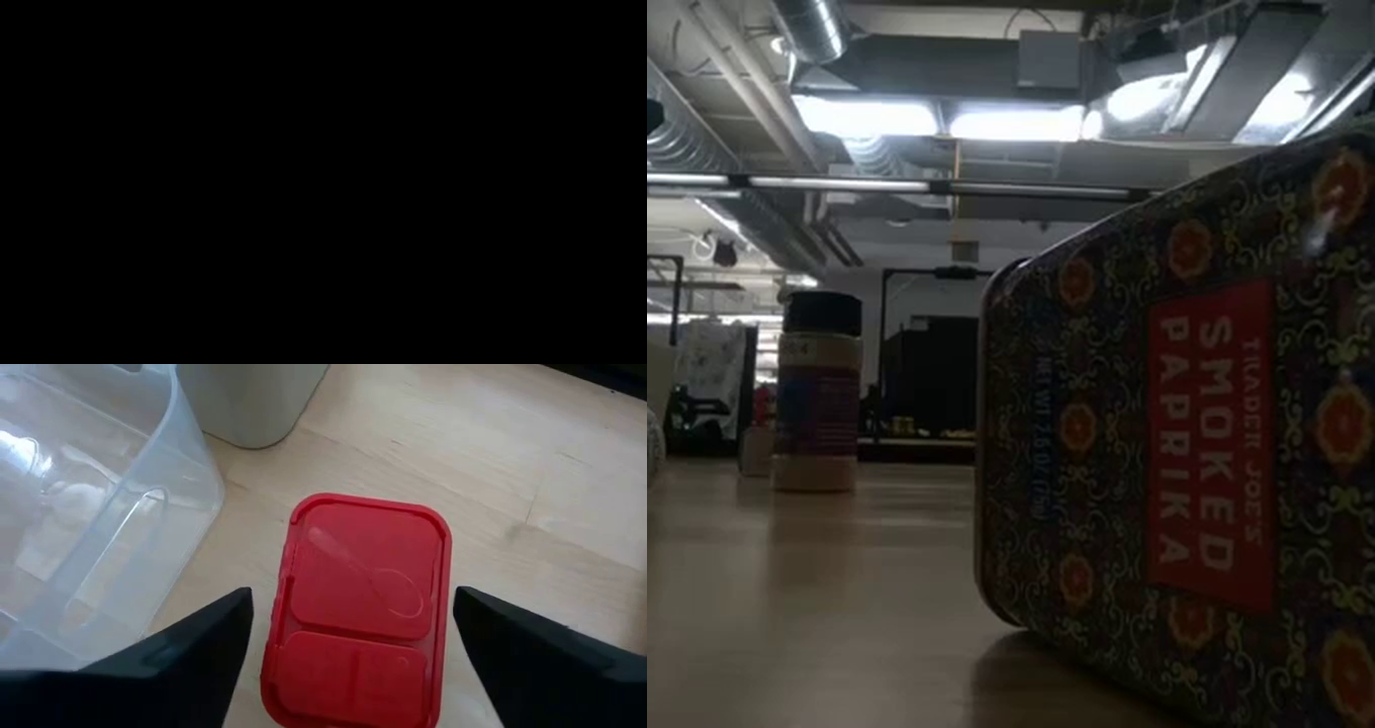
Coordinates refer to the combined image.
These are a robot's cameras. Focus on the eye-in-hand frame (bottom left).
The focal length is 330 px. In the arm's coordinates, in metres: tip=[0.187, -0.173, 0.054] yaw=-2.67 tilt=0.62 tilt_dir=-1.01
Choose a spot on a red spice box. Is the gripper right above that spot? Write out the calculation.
Red spice box: pixel (359, 611)
Spot straight below the gripper: (353, 603)
Error right in the picture ≈ 0.000 m
Error up in the picture ≈ -0.004 m
Picture right, in the arm's axes = (cos(yaw), sin(yaw)) = (cos(-2.67), sin(-2.67)) = (-0.891, -0.454)
Picture up, in the arm's axes = (-sin(yaw), cos(yaw)) = (0.454, -0.891)
Move = error right * picture right + error up * picture up = 0.000 * (-0.891, -0.454) + (-0.004) * (0.454, -0.891) = (-0.002, 0.004) m
Target = tip + move = (0.187, -0.173) + (-0.002, 0.004) = (0.185, -0.169) m
Length of the move = sqrt((-0.002)^2 + 0.004^2) = 0.004 m
Lined up (within 0.02 m)? 0.004 < 0.02, so yes
